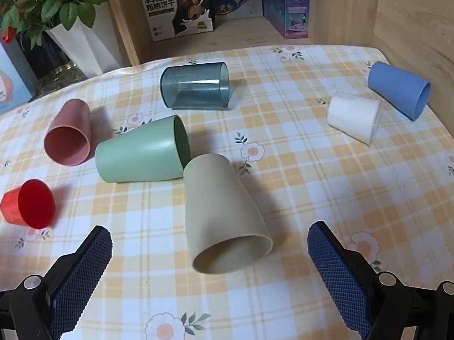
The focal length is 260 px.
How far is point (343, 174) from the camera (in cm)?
27.8
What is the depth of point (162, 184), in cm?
30.7
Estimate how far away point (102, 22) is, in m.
0.420
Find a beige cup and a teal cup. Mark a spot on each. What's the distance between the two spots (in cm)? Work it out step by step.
Beige cup: pixel (228, 236), depth ≈ 17.9 cm
Teal cup: pixel (155, 151), depth ≈ 26.4 cm
Gap in the image plane ≈ 9.5 cm
Depth gap = 26.4 - 17.9 = 8.5 cm
Straight-line distance = sqrt(gap in the image plane^2 + depth gap^2) = sqrt(9.5^2 + 8.5^2) = 12.7 cm
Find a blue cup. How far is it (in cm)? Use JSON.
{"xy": [406, 90], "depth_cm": 29.2}
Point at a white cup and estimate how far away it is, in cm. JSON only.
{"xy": [354, 114], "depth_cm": 27.8}
